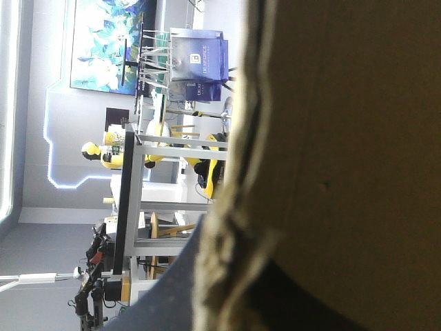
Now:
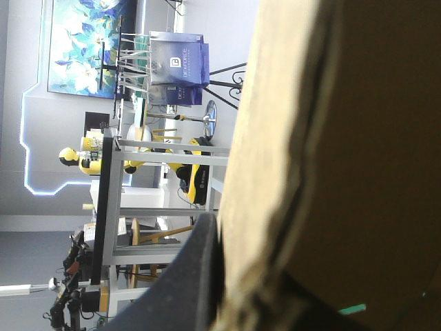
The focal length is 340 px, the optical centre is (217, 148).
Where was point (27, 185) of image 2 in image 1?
[50, 179]
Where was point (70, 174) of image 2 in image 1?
[92, 168]
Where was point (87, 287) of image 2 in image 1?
[109, 277]
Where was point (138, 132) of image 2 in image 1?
[157, 127]
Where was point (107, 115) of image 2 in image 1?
[127, 111]
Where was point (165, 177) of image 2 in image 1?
[182, 173]
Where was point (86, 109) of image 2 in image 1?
[107, 105]
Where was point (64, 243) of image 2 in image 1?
[86, 235]
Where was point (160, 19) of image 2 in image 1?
[179, 16]
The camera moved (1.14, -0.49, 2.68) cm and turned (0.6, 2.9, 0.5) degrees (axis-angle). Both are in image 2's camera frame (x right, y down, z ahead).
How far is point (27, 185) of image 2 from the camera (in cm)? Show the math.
Match in image 1: (50, 179)
Lens distortion: small
Corrected for the turn = (50, 179) rotated by (-0.6, -2.9, -0.5) degrees = (28, 185)
Parallax in x = 28 − 27 = 1 px, too small to triangulate
Depth by eye ≈ 613.4 cm
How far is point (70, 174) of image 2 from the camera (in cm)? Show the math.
Match in image 1: (92, 168)
Lens distortion: small
Corrected for the turn = (92, 168) rotated by (-0.6, -2.9, -0.5) degrees = (72, 173)
Parallax in x = 72 − 70 = 2 px, too small to triangulate
Depth by eye ≈ 631.0 cm
